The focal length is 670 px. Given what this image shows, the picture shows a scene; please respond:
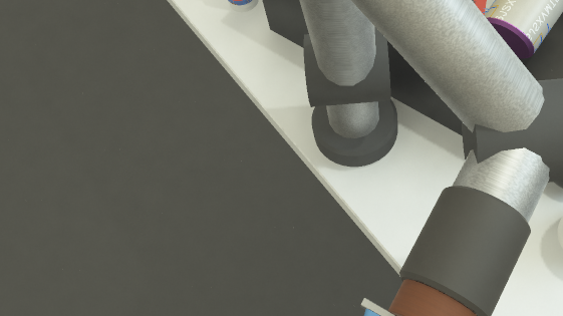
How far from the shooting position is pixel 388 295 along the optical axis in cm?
149.3

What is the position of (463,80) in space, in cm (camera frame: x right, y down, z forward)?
(12.5, -5.3, 45.6)

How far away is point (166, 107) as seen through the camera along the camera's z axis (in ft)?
6.035

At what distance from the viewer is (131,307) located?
5.175ft

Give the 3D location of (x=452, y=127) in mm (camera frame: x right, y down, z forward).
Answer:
(207, -37, 807)

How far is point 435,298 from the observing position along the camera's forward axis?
453mm

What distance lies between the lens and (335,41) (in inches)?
22.44

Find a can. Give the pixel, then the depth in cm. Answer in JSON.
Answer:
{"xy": [533, 1], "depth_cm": 75.9}

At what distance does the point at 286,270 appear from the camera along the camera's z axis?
1.560m

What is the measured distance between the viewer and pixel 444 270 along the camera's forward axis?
1.489 ft

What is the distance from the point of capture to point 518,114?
472 millimetres
